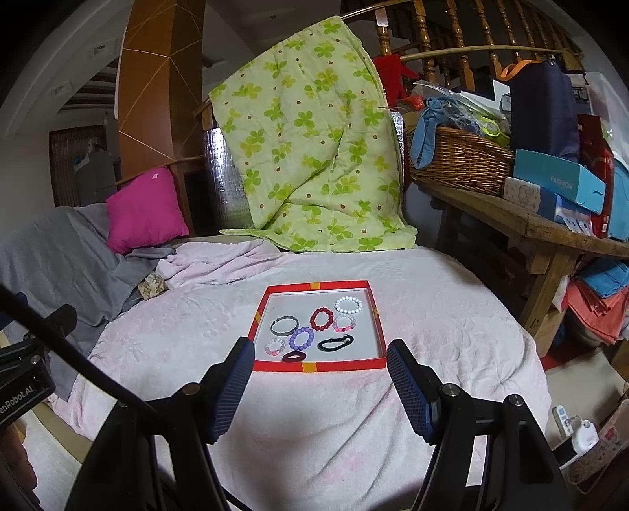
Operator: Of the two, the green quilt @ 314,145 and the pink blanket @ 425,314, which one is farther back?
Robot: The green quilt.
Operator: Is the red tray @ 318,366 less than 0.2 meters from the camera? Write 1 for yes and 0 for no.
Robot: 0
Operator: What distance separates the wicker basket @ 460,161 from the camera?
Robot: 0.654 meters.
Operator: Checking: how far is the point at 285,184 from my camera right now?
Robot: 1.027 meters.
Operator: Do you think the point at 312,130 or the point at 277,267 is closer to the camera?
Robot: The point at 277,267.
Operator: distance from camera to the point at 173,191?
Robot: 0.892 meters.
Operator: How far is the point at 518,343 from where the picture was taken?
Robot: 0.401 meters.
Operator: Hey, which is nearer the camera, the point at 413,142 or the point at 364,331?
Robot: The point at 364,331.
